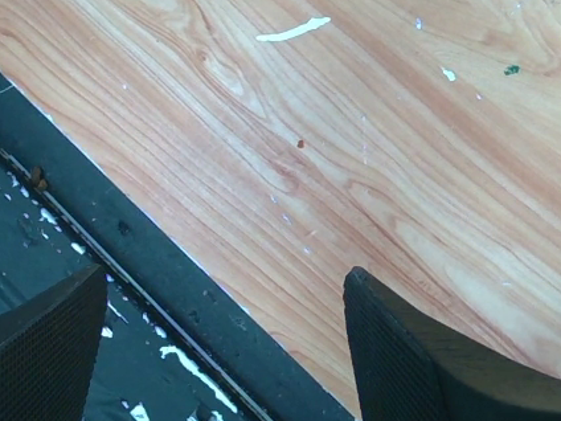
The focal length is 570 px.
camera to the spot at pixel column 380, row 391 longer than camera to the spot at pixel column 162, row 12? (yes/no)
no
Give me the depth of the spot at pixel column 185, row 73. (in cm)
26.7 cm
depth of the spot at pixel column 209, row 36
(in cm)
26.6 cm
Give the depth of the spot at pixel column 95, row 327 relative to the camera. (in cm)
13.7 cm
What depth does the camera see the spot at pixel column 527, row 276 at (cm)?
23.9 cm
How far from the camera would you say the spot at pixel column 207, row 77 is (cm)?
26.6 cm
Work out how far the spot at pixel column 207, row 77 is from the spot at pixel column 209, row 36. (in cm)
2.0 cm
